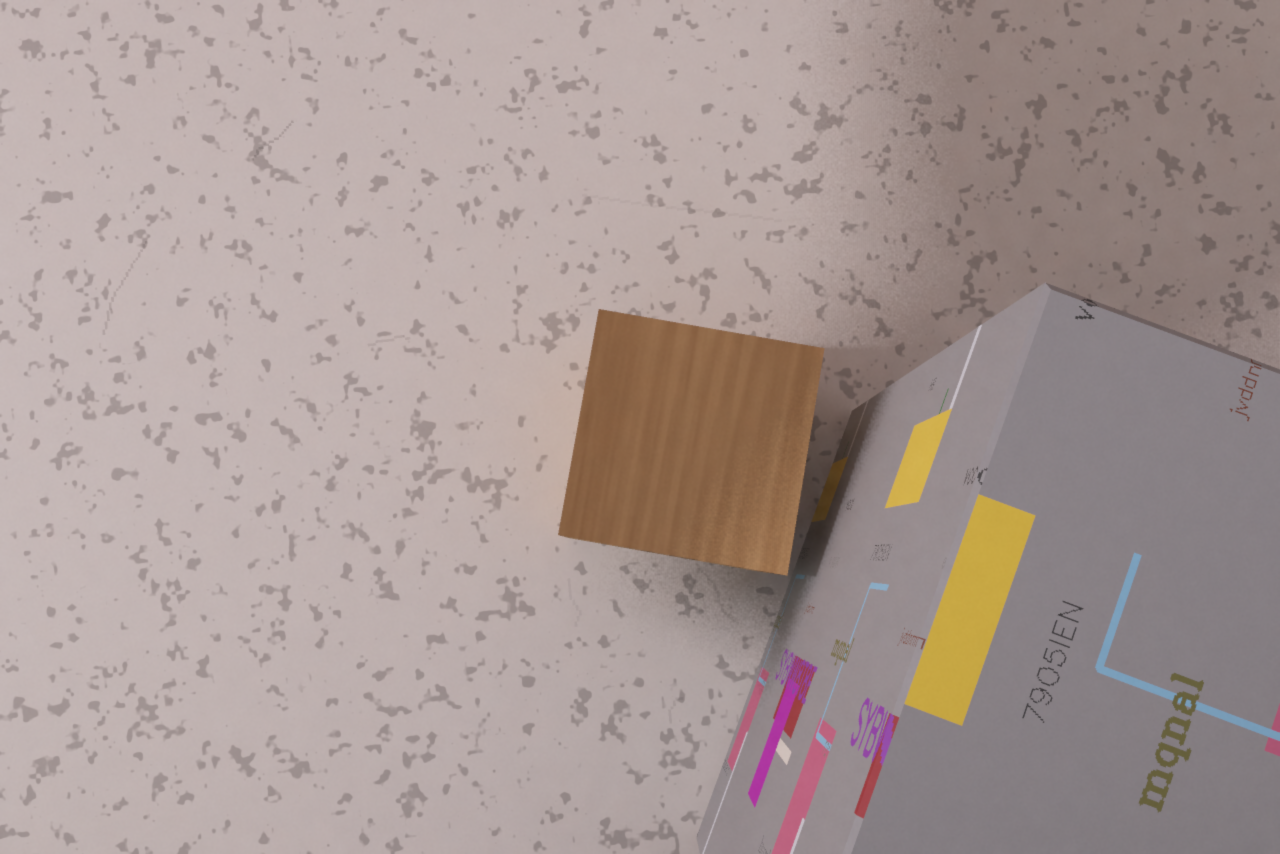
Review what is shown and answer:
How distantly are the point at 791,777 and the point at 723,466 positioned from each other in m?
0.074

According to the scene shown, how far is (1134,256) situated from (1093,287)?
12 millimetres

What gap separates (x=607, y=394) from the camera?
0.904ft

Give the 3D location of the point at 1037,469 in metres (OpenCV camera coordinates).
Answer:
(0.049, 0.005, 0.168)

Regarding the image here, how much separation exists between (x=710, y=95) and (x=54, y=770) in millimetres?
219

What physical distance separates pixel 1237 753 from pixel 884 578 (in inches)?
2.16

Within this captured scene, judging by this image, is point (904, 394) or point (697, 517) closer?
point (904, 394)

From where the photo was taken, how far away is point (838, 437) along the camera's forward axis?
0.322m

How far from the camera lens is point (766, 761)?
9.85 inches

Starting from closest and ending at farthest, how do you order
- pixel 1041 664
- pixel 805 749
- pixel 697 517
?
pixel 1041 664, pixel 805 749, pixel 697 517

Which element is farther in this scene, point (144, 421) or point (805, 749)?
point (144, 421)

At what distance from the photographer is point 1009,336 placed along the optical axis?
17.9cm

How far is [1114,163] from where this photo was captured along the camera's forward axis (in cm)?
32.8

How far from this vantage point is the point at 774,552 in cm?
27.3

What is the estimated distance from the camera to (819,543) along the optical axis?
0.952ft

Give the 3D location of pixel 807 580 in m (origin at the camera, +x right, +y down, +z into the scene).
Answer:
(0.035, 0.032, 0.287)

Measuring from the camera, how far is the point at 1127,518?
167mm
